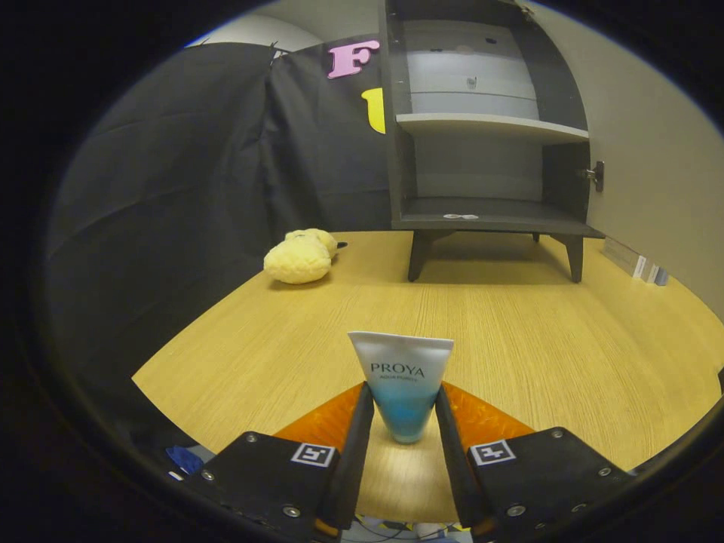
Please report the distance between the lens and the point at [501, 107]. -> Approximately 0.42 meters.
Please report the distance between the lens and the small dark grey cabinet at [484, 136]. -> Approximately 0.40 meters.
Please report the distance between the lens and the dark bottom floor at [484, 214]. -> Approximately 0.37 meters.
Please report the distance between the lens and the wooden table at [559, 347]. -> Approximately 0.22 meters.
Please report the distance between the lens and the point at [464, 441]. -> Approximately 0.07 meters.
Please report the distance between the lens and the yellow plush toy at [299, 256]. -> Approximately 0.45 meters.
